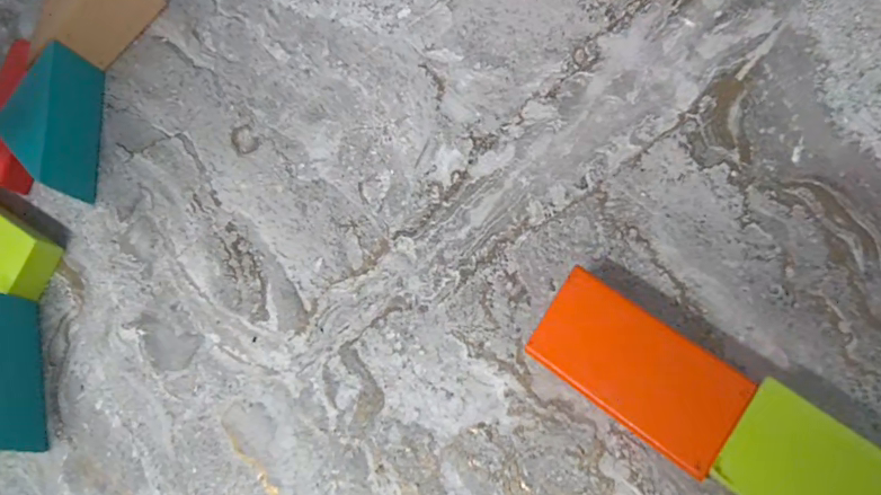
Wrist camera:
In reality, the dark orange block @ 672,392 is three centimetres wide.
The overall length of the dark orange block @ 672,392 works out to six centimetres.
